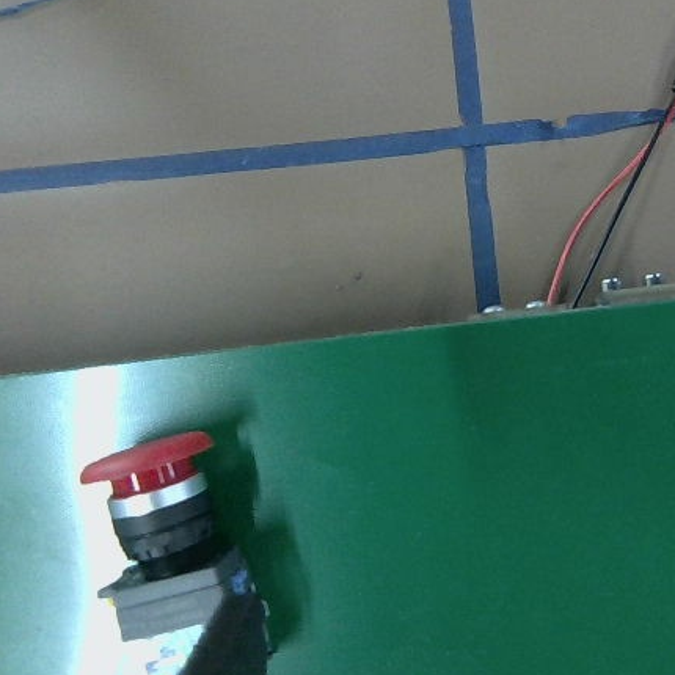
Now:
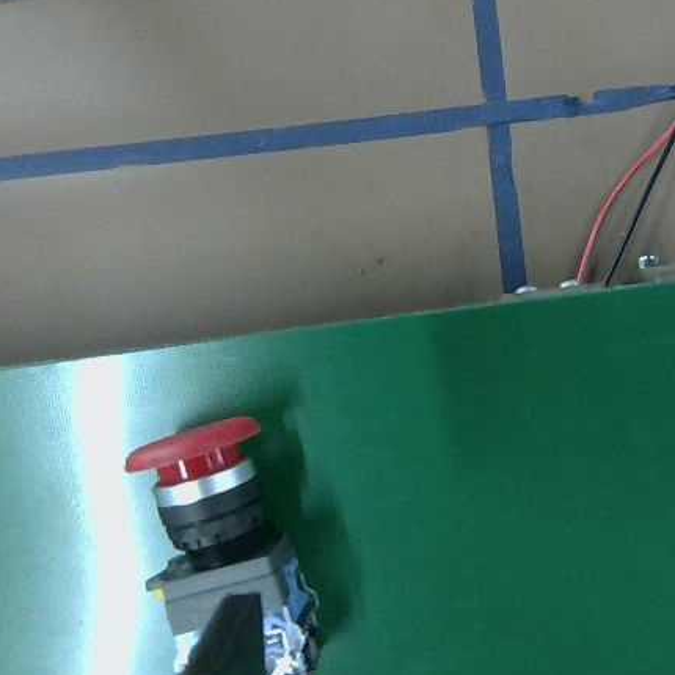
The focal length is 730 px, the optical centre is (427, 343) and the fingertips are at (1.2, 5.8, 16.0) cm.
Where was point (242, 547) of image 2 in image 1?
[191, 558]
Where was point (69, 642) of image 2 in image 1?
[28, 647]
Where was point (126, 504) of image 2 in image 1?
[81, 515]
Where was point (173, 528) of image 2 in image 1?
[125, 539]
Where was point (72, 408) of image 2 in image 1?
[37, 421]
